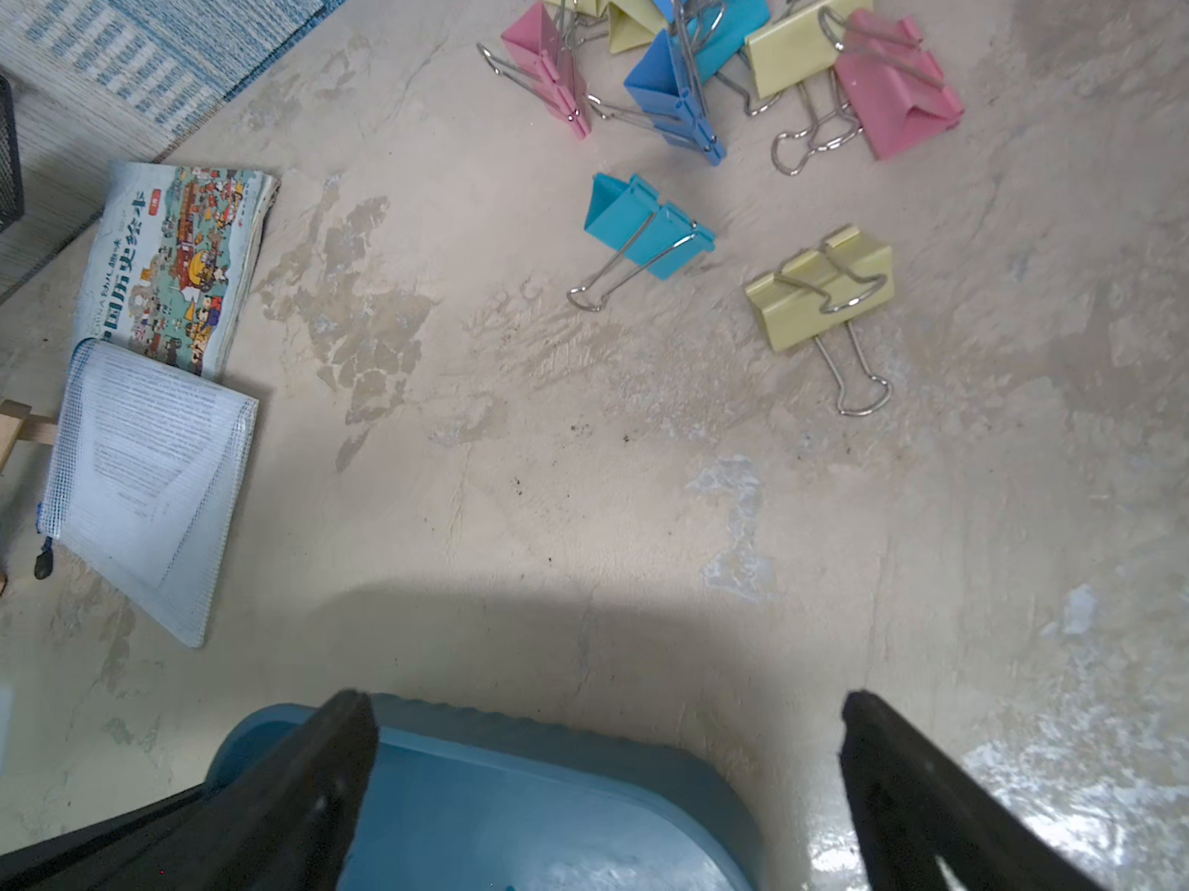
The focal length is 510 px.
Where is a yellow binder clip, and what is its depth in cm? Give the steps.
Position in the image: (834, 280)
Edges: (804, 251), (890, 398)
Size in the image = √((890 - 804)² + (398 - 251)²) = 170 px
True size ≈ 7.1 cm
Depth = focal length · true size / size in the image = 510 · 7.1 / 170 = 21.3 cm
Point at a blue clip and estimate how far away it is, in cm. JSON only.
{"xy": [650, 233], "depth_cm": 22.6}
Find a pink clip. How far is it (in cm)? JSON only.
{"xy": [904, 102], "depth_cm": 19.9}
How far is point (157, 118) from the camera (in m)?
0.47
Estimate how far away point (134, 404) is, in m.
0.41
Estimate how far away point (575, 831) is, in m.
0.22
